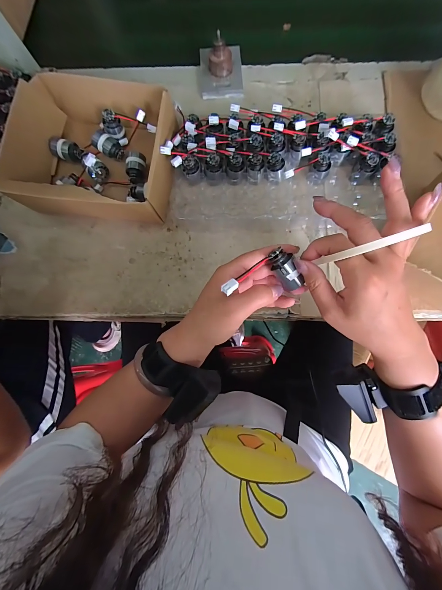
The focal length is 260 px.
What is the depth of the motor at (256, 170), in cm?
38.6
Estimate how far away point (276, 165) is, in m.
0.371
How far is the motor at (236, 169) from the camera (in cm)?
38.6
